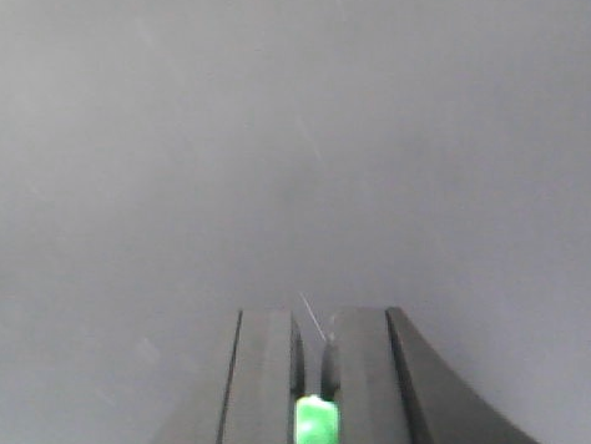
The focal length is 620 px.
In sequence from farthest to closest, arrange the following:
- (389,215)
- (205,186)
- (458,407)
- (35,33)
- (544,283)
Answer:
(35,33) → (205,186) → (389,215) → (544,283) → (458,407)

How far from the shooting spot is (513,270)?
0.193 meters

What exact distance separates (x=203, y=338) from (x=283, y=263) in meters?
0.038

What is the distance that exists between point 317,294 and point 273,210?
0.130 feet

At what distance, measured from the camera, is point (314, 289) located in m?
0.214

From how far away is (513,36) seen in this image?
0.756 feet

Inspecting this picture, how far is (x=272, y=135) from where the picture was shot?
24.9 centimetres

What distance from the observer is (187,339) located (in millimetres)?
221

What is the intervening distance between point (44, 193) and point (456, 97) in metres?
0.182

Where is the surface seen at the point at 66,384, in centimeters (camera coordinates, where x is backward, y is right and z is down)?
(-23.0, -8.3, 5.9)

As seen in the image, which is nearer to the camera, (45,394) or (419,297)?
(419,297)

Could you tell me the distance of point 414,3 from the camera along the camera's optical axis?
253mm

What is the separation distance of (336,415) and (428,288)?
4.70 inches

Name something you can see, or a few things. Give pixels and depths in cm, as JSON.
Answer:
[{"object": "green spoon", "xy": [316, 427], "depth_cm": 8.8}]

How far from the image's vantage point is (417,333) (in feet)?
0.335

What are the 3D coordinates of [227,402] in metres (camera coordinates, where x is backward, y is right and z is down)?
(-0.086, -0.009, 0.025)

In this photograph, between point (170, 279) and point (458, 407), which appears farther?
point (170, 279)

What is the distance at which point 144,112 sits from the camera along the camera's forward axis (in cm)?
28.0
